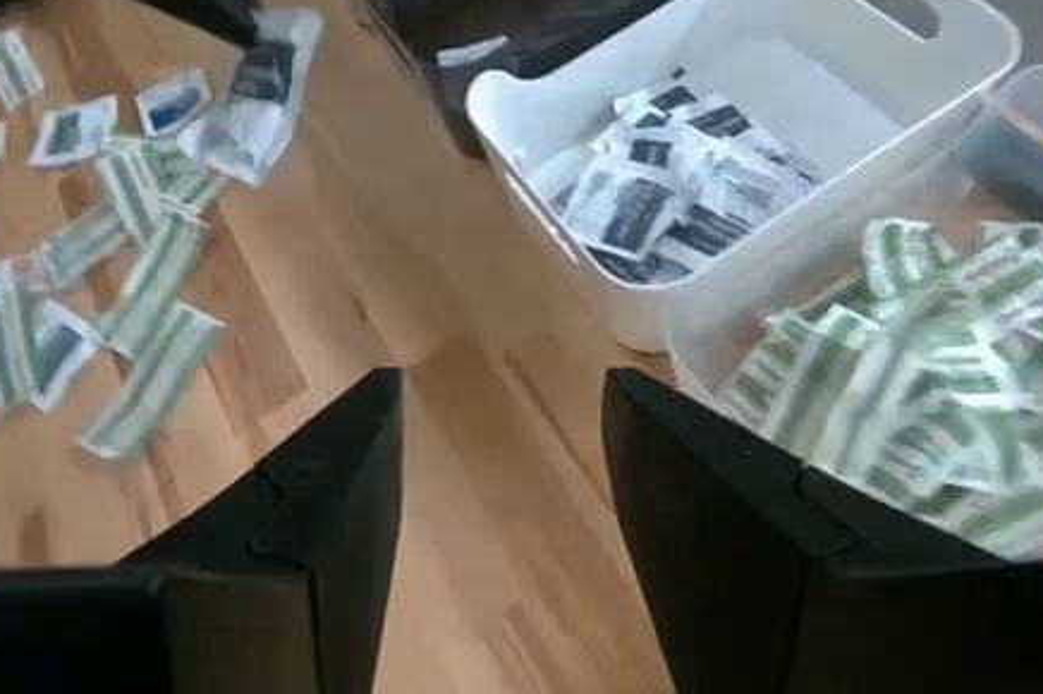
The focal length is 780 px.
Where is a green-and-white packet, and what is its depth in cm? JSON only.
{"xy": [183, 343], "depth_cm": 41.0}
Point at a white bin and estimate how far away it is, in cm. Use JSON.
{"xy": [864, 92], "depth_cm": 38.4}
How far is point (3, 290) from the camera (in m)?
0.456
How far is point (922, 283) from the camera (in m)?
0.310
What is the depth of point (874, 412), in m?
0.285
